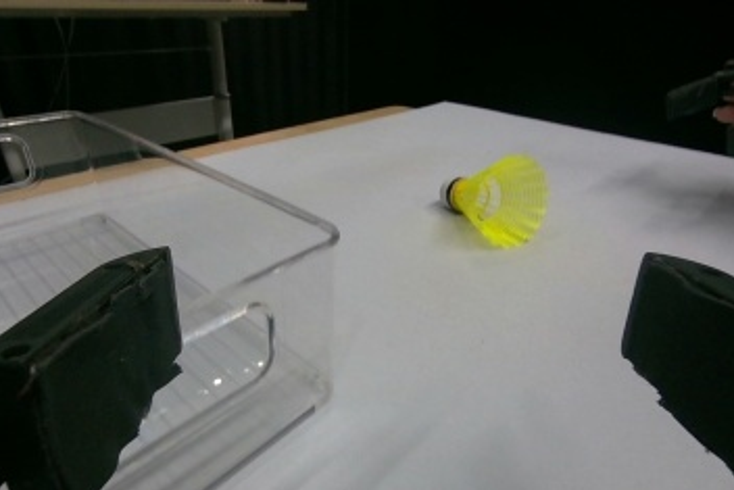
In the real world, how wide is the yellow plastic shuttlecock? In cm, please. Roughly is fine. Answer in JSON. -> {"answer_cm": 6}
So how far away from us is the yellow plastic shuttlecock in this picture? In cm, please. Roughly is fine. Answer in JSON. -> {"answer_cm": 33}
